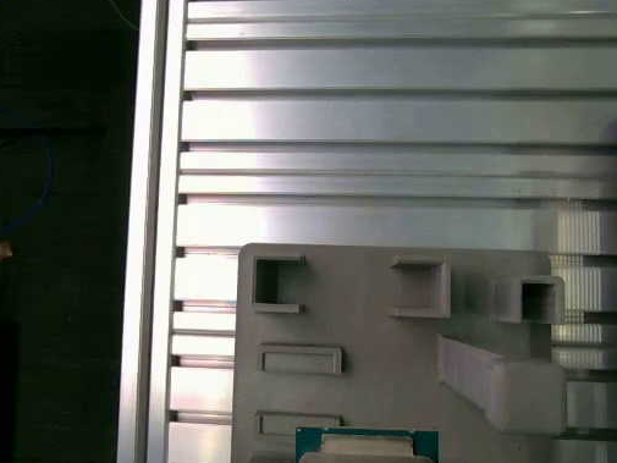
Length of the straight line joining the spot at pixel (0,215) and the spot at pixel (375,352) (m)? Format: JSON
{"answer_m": 1.202}
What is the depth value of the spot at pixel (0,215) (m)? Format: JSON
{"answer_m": 1.195}
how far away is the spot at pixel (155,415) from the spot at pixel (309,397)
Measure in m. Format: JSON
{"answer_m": 0.113}
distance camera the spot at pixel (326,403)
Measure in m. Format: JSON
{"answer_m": 0.326}
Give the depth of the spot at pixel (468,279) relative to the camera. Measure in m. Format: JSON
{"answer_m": 0.334}
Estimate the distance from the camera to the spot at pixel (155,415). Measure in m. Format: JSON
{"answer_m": 0.338}
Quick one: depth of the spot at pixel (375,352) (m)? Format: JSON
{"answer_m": 0.330}
